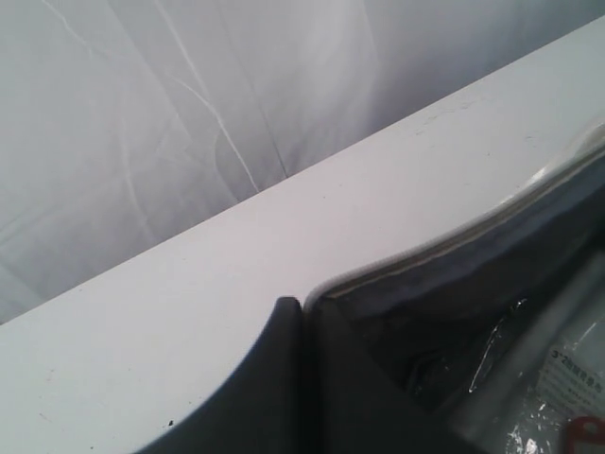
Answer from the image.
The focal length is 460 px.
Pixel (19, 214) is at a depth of 57 centimetres.
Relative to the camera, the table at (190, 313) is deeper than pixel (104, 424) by 7 centimetres.
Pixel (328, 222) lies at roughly 55 centimetres from the camera.
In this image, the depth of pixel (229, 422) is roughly 7 centimetres.
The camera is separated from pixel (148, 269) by 58 centimetres.
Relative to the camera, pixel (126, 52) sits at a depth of 53 centimetres.
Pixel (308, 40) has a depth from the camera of 61 centimetres.
